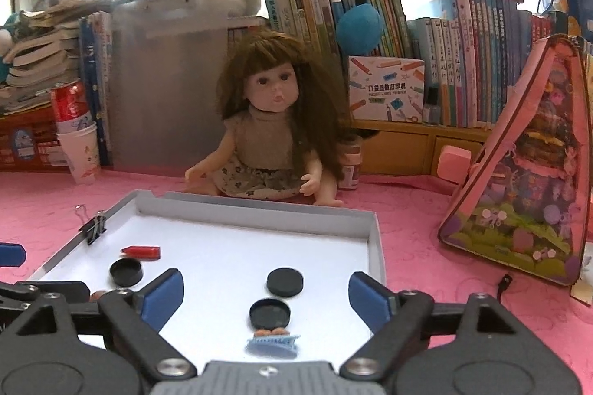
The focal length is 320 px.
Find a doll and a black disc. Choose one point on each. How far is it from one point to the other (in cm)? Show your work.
Doll: pixel (283, 109), depth ≈ 39.6 cm
Black disc: pixel (286, 283), depth ≈ 28.1 cm
Offset in the image plane ≈ 18.7 cm
Depth offset = 39.6 - 28.1 = 11.5 cm
Straight-line distance = √(offset in the image plane² + depth offset²) = √(18.7² + 11.5²) = 22.0 cm
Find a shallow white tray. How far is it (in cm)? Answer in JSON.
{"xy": [225, 244], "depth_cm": 34.5}
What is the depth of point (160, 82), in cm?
50.4
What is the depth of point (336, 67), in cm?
43.9
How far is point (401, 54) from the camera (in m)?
0.456
